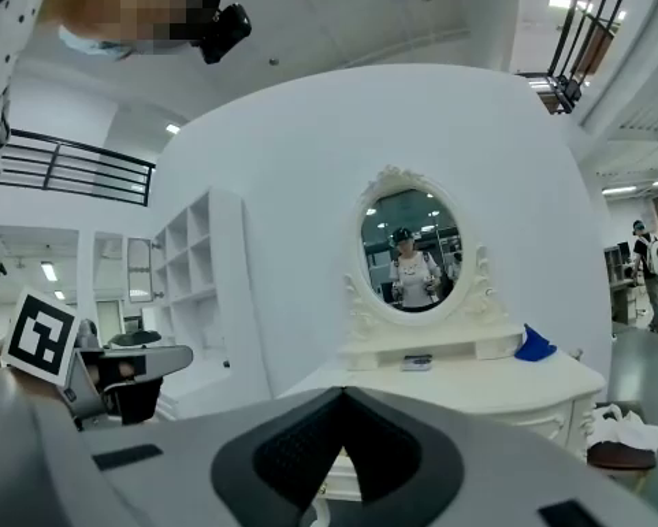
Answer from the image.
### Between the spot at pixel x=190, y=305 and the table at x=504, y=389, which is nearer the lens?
the table at x=504, y=389

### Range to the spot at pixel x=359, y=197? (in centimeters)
95.5 centimeters

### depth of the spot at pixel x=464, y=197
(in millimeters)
765 millimeters

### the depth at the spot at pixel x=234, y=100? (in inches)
67.3 inches

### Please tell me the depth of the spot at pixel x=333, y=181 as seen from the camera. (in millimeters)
1080 millimeters

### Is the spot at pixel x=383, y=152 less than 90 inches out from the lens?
yes

